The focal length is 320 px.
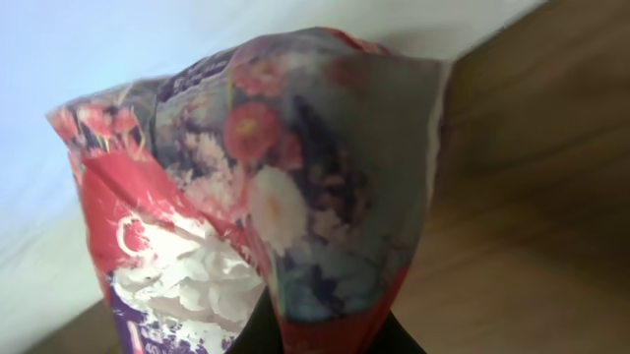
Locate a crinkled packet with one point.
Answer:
(266, 187)

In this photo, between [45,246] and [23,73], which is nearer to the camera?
[23,73]

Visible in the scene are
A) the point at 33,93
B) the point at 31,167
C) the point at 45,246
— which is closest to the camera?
the point at 33,93

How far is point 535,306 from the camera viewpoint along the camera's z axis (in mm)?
206

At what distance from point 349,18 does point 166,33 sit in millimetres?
115

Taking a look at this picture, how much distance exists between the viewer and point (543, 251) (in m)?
0.212

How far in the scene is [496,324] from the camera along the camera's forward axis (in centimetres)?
21.3

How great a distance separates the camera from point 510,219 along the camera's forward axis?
8.95 inches

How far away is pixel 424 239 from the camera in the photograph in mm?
254

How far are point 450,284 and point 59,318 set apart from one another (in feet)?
1.776

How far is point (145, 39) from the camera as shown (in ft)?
0.603

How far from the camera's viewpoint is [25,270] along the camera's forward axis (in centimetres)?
34.2

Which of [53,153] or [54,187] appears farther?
[54,187]

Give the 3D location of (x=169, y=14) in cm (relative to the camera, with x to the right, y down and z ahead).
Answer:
(-8.0, -9.1, 17.8)

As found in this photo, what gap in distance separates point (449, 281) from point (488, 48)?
0.652 feet

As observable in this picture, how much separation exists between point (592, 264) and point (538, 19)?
7.63 inches

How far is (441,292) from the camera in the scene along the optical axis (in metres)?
0.237

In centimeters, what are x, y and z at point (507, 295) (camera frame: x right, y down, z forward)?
(13.3, 8.2, 21.6)
